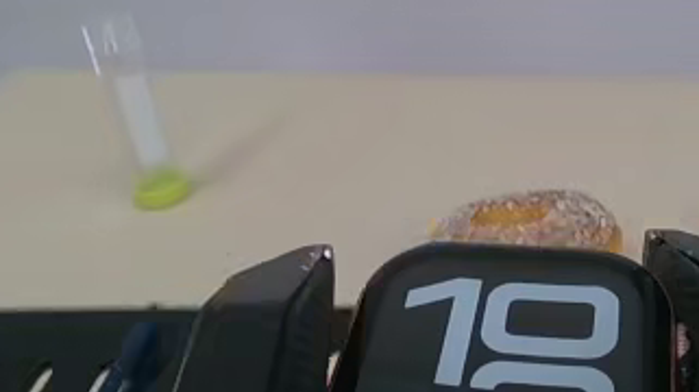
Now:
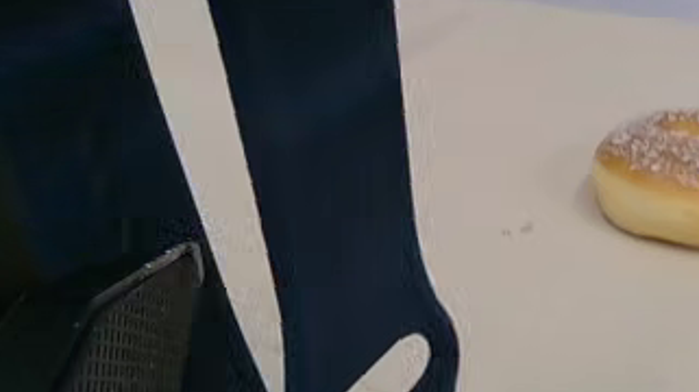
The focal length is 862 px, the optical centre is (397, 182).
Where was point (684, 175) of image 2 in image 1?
hidden
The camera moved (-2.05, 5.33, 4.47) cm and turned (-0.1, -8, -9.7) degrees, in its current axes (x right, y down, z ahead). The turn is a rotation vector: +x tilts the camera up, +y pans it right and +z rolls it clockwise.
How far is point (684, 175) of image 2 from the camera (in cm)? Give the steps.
Same point in image 1: hidden, so can't triangulate
Depth by eye ~ 34.2 cm
